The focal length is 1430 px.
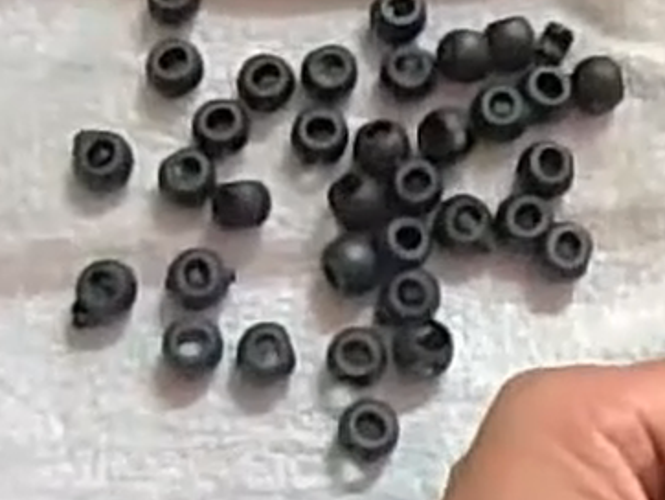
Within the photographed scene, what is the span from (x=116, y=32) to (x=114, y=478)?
123mm

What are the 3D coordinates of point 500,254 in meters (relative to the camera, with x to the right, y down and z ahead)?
(0.045, 0.001, 0.384)

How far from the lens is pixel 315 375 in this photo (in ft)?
1.23

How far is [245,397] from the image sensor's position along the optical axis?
375 millimetres

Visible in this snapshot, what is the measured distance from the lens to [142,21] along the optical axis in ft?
1.31

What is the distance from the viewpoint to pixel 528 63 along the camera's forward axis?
391 mm

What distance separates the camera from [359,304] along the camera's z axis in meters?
0.38

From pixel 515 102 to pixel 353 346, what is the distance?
8.0 cm

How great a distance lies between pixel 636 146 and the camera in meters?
0.39

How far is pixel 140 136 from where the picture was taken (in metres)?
0.39

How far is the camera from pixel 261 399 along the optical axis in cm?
37.5

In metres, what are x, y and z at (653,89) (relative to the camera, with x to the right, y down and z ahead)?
(0.090, -0.045, 0.397)

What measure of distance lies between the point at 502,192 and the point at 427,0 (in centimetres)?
5.9

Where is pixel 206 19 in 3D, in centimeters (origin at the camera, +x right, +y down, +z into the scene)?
(-3.5, -6.5, 40.1)

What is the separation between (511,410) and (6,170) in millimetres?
160

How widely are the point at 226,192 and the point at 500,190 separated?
74 millimetres

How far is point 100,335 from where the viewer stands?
376 millimetres

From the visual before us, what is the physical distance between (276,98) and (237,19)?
0.099 feet
